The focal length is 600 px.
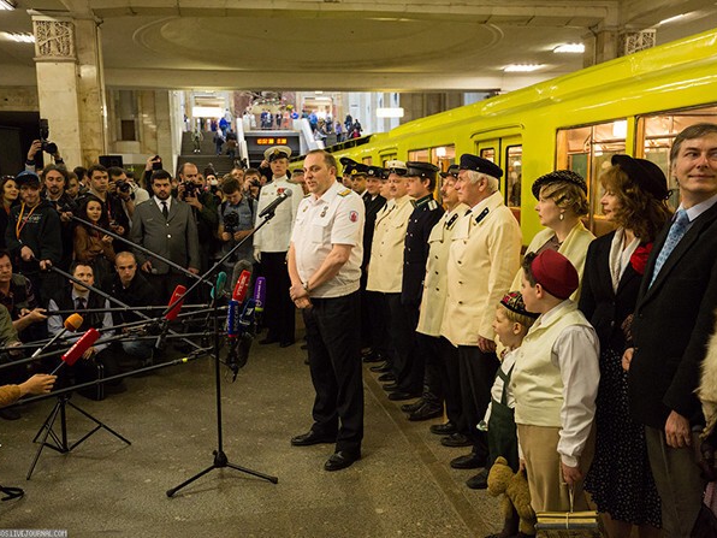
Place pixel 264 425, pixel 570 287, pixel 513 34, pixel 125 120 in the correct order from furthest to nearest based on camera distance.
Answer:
pixel 125 120 > pixel 513 34 > pixel 264 425 > pixel 570 287

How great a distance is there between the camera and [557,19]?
32.7 ft

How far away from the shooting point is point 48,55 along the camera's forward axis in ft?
28.4

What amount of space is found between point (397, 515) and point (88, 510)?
5.59ft

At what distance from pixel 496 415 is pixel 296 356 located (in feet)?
11.5

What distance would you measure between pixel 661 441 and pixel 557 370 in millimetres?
453

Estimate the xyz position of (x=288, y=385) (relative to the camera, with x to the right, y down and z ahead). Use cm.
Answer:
(-63, 104, 535)

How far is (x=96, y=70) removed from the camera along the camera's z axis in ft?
29.6

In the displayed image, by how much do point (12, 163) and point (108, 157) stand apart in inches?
426

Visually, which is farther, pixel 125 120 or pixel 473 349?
pixel 125 120

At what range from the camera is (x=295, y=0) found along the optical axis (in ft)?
30.3

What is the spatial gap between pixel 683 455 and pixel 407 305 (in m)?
2.85

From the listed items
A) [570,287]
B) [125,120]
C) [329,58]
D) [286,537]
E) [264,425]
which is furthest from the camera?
[125,120]

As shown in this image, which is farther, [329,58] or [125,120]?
[125,120]

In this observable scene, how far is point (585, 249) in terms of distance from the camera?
2994 mm

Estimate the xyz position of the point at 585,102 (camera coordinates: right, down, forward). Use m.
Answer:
(1.57, -1.15, 4.19)

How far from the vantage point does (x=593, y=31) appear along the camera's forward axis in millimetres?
10440

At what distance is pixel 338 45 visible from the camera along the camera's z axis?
1399 cm

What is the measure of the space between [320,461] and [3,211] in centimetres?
419

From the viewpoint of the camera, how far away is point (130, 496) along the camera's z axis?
346cm

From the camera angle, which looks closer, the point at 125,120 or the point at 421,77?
the point at 421,77

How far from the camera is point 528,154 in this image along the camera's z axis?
4889 millimetres

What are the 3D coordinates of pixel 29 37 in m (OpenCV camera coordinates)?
(-6.54, -4.59, 11.91)
